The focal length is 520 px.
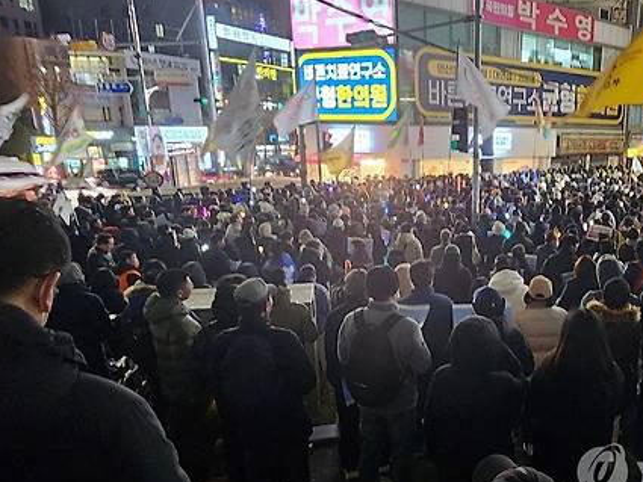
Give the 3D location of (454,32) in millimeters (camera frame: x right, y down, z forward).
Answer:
(7688, -12050, 28879)

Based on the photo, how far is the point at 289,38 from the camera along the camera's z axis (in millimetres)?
67869

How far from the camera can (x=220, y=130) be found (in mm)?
11666

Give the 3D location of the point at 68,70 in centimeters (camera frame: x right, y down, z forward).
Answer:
(-2051, -1410, 4541)

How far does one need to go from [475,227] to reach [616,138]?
128ft

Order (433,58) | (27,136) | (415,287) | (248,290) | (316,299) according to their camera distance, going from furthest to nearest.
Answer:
(27,136)
(433,58)
(316,299)
(415,287)
(248,290)

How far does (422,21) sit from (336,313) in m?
26.4

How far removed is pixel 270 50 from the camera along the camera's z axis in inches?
2536

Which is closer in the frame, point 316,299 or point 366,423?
point 366,423

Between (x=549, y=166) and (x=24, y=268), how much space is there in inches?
1557

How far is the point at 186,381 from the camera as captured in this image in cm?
472

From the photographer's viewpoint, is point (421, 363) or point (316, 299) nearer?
point (421, 363)

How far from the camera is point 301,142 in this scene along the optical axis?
50.7 feet

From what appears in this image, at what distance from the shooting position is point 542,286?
4400mm

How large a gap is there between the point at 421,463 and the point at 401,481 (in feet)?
3.40

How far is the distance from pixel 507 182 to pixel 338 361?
17904mm

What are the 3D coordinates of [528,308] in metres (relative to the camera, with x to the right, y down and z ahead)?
(1.87, 0.61, 4.46)

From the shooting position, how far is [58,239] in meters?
1.63

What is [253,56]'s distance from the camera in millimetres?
10281

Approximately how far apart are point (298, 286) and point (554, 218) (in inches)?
309

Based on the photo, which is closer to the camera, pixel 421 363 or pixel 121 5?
pixel 421 363

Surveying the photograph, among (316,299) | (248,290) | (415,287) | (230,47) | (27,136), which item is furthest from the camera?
(230,47)

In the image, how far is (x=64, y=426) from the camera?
4.44 feet
